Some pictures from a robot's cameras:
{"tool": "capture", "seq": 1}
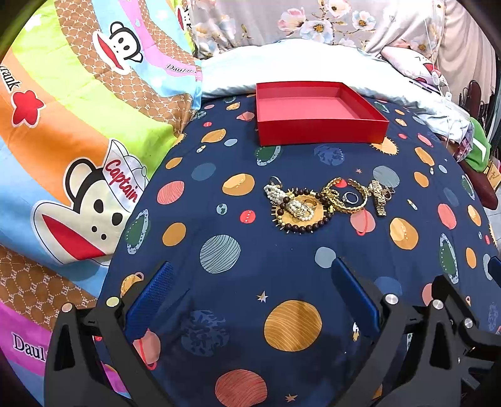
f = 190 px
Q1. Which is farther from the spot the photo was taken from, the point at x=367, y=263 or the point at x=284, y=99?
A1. the point at x=284, y=99

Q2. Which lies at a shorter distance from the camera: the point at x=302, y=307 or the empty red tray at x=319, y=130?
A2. the point at x=302, y=307

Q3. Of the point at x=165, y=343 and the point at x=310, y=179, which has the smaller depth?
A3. the point at x=165, y=343

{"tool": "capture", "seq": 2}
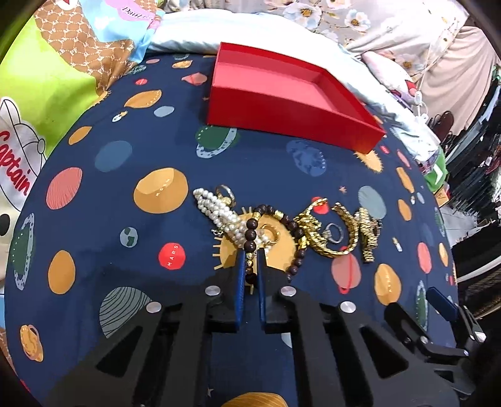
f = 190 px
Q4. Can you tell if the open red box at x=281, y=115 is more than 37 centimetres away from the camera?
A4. no

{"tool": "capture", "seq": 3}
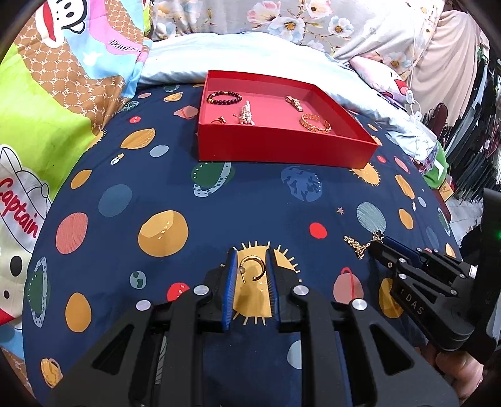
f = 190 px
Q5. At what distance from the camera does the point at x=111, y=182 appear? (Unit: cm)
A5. 17.4 centimetres

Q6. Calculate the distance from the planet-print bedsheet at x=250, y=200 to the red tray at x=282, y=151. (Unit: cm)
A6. 7.2 centimetres

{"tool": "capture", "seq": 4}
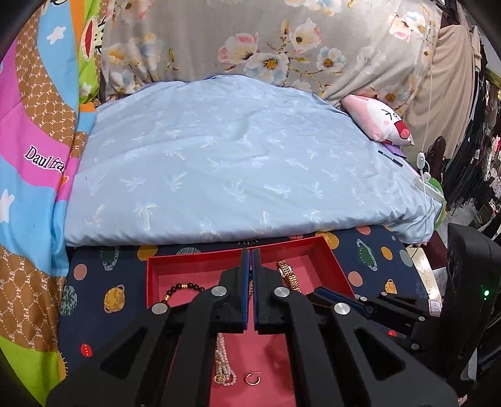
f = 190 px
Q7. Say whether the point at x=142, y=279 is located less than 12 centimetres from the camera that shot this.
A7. no

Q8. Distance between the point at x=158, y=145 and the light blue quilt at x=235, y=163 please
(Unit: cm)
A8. 17.5 centimetres

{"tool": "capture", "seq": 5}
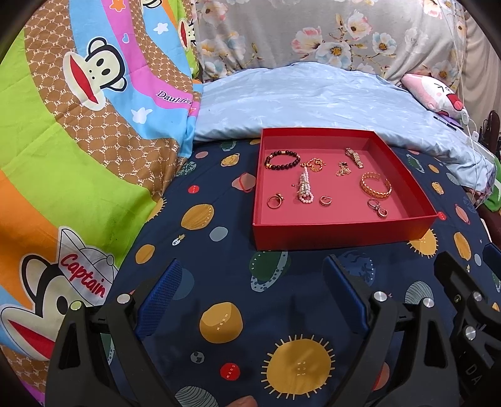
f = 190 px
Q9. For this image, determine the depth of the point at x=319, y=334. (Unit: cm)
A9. 14.7 centimetres

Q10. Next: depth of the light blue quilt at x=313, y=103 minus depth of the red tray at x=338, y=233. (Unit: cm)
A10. 30.1 centimetres

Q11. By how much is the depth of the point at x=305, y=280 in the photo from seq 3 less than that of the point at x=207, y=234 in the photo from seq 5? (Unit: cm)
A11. 10.2 centimetres

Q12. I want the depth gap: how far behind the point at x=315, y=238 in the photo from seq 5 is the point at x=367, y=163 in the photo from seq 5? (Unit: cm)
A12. 12.7 centimetres

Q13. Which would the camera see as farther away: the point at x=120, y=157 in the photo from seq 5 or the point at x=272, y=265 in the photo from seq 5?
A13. the point at x=120, y=157 in the photo from seq 5

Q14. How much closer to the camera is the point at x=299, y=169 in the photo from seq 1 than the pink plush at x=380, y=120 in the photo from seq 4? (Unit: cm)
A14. 44.4 centimetres

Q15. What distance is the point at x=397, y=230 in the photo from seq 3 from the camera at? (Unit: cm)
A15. 20.2 centimetres

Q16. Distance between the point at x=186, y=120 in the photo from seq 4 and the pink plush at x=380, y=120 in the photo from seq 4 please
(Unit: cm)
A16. 86.8 centimetres

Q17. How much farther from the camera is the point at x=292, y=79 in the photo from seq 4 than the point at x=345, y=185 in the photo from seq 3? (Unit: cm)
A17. 60.9 centimetres

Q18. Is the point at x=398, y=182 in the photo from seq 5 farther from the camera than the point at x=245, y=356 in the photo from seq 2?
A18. yes

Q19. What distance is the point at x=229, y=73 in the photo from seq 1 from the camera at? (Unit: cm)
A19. 55.5 centimetres

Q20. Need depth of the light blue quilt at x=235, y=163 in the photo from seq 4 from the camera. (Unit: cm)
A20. 37.5 centimetres

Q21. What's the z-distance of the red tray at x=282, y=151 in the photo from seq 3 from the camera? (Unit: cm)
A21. 21.4 centimetres

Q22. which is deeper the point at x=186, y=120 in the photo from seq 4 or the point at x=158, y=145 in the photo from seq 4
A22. the point at x=186, y=120 in the photo from seq 4

